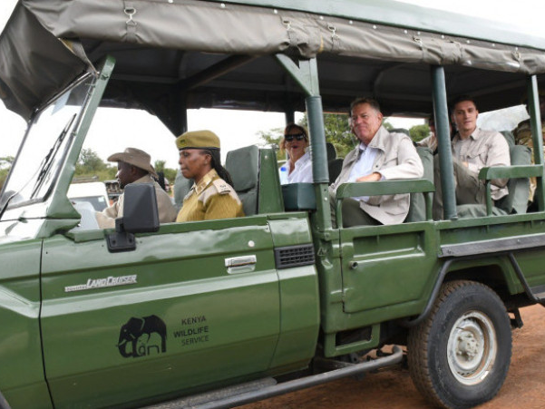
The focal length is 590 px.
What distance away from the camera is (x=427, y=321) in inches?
156

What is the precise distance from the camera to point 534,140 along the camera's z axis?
456 cm

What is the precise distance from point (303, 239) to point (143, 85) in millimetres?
2307

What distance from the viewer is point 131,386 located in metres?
2.90

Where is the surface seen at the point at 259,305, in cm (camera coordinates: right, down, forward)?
(-7, 54, 317)

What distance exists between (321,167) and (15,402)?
6.47 feet

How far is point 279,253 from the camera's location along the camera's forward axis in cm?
329

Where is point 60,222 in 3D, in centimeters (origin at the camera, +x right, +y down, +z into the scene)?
(-99, 8, 280)

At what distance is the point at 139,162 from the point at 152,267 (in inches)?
65.4

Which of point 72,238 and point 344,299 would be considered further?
point 344,299

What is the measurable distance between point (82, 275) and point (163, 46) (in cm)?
118

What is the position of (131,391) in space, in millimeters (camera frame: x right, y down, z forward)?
(-685, 912, 2914)

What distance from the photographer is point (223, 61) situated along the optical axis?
4.22 m

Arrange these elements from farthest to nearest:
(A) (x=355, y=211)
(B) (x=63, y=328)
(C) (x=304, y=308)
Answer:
(A) (x=355, y=211), (C) (x=304, y=308), (B) (x=63, y=328)

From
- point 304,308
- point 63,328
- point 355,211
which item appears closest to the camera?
point 63,328

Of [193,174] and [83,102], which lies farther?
[193,174]

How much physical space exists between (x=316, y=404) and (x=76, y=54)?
298 cm

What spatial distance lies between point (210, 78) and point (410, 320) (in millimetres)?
2332

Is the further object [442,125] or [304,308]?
[442,125]

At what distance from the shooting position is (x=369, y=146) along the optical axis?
4.31 metres

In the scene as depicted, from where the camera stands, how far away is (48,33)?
2997 millimetres

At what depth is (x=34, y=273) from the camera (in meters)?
2.65

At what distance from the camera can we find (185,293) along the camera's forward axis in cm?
297
